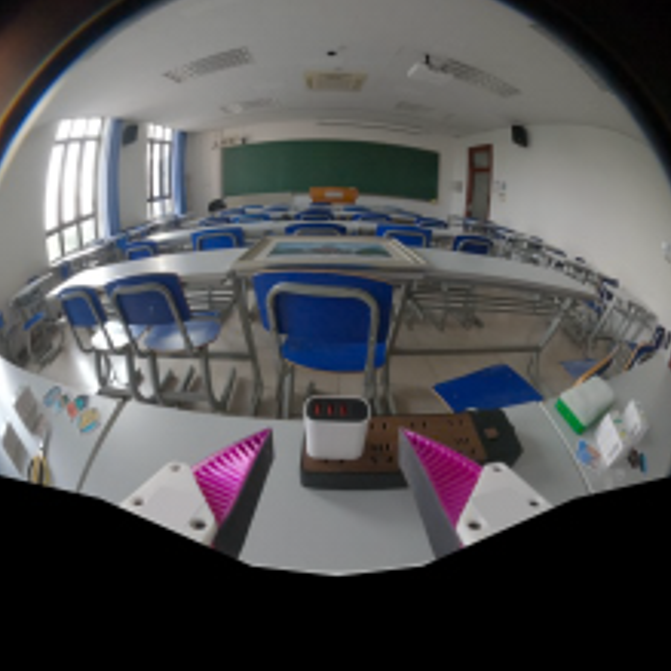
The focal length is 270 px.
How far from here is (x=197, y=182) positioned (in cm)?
528.3

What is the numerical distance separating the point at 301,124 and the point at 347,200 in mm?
2677

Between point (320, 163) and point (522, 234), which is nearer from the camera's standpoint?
point (522, 234)

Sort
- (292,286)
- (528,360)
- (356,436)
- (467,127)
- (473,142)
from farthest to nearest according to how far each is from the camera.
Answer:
(473,142), (467,127), (528,360), (292,286), (356,436)

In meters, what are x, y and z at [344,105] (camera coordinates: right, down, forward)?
(0.178, -4.730, 3.958)

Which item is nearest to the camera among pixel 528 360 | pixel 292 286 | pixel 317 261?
pixel 292 286

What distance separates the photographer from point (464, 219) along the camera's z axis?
4.199 metres

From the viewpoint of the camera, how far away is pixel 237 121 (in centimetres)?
441.0

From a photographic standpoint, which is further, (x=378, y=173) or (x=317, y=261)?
(x=378, y=173)

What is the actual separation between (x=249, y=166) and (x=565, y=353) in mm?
6976

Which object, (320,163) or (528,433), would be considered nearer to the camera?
(528,433)

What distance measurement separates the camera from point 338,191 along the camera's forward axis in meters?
4.752

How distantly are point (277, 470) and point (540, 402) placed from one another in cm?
37.6

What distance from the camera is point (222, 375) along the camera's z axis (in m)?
1.528

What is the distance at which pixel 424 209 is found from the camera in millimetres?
6193

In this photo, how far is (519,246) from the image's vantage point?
3281 mm

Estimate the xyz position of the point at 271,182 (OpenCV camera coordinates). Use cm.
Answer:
(-155.8, -368.5, 557.9)

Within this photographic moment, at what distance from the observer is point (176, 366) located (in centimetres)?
156.5

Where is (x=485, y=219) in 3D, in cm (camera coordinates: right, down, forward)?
(344.1, -266.5, 502.3)

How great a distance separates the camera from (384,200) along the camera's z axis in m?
6.038

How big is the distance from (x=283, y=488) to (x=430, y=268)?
81.4cm

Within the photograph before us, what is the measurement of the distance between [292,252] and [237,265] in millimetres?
227

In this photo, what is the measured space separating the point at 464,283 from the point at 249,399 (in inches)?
45.57
